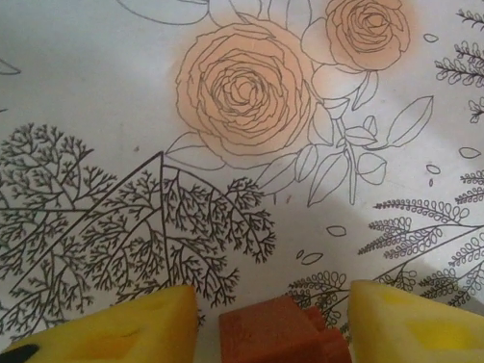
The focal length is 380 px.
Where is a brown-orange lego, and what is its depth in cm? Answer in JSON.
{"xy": [277, 351], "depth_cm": 6.9}
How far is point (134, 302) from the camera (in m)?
0.081
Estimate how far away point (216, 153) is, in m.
0.102
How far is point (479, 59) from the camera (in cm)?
11.6
